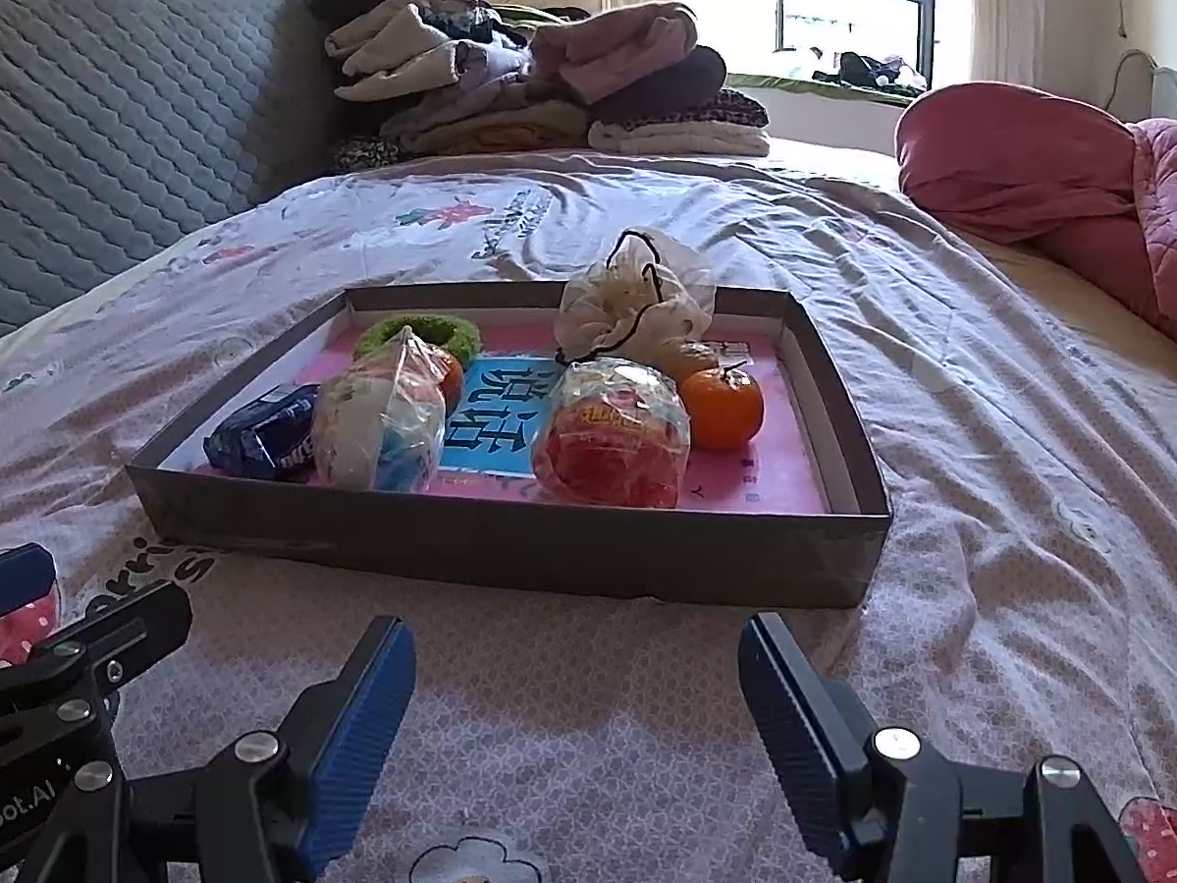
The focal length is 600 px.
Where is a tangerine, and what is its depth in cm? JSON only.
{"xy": [722, 406], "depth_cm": 24.3}
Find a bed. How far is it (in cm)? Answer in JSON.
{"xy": [1030, 469], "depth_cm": 22.3}
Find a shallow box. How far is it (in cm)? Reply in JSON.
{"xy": [509, 548], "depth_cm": 18.9}
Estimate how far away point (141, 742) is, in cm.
13.8
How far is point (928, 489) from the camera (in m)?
0.228
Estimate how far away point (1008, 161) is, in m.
0.581
